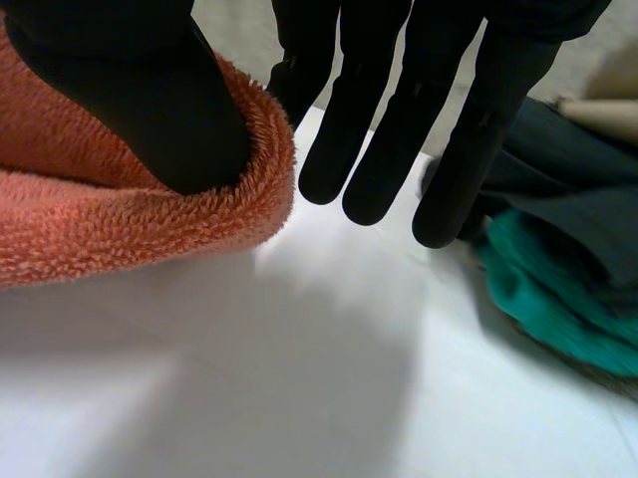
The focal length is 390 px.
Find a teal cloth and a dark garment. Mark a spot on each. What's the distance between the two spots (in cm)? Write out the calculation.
Teal cloth: pixel (536, 283), depth: about 19.8 cm
Dark garment: pixel (556, 171), depth: about 19.2 cm
Gap across the image: about 5.6 cm
Depth gap = 19.8 - 19.2 = 0.6 cm
Distance = sqrt(gap across the image^2 + depth gap^2) = sqrt(5.6^2 + 0.6^2) = 5.6 cm
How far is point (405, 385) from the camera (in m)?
0.17
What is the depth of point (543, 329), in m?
0.20
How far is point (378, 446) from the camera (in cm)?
14.1
